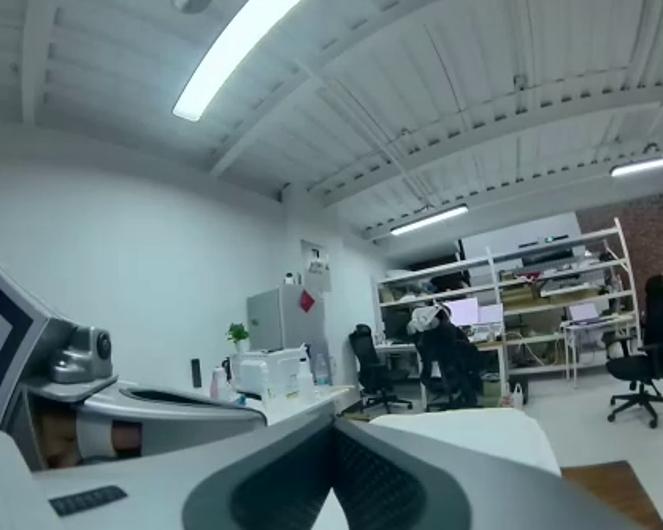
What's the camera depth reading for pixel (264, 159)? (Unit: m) 2.38
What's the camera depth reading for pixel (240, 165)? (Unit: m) 2.40
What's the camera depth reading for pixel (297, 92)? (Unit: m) 1.47
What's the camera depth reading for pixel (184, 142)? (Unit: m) 1.88
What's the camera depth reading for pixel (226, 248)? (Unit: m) 2.11
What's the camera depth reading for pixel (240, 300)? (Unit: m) 2.08
